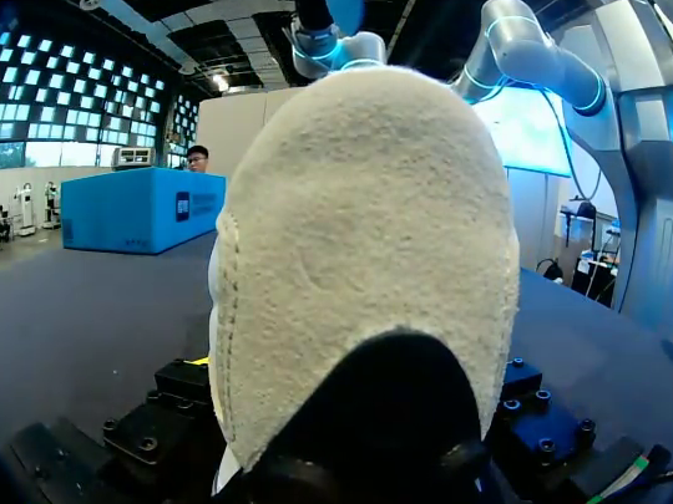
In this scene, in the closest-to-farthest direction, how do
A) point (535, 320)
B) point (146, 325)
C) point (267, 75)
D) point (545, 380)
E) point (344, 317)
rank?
point (344, 317), point (545, 380), point (146, 325), point (535, 320), point (267, 75)

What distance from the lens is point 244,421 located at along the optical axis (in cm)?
4.4

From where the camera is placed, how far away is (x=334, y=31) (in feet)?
1.20

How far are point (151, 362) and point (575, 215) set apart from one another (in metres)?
3.16

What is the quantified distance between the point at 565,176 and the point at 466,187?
2053 mm

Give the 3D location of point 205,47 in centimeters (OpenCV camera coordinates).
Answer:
(-271.3, -405.5, 358.7)

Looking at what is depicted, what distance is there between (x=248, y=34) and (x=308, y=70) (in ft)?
14.83

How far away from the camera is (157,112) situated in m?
4.35

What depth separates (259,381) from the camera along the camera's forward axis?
4.4 cm

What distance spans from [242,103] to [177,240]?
7.808 feet

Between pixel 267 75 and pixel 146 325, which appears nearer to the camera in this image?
pixel 146 325

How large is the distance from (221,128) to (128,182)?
7.752 feet

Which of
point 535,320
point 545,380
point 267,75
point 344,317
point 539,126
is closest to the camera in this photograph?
point 344,317

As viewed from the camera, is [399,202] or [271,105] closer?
[399,202]

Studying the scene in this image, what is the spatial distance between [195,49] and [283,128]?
6096 mm

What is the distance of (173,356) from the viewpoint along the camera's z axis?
13.7 cm

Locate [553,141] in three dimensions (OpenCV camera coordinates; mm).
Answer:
(1488, -768, 1231)

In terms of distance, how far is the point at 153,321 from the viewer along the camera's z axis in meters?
0.17

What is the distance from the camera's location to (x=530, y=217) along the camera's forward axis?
2067 millimetres

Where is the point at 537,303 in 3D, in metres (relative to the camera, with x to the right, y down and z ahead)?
(0.237, 0.062, 0.241)

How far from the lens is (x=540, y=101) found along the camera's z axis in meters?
1.21

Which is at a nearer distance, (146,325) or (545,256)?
(146,325)

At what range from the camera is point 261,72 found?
4579 millimetres
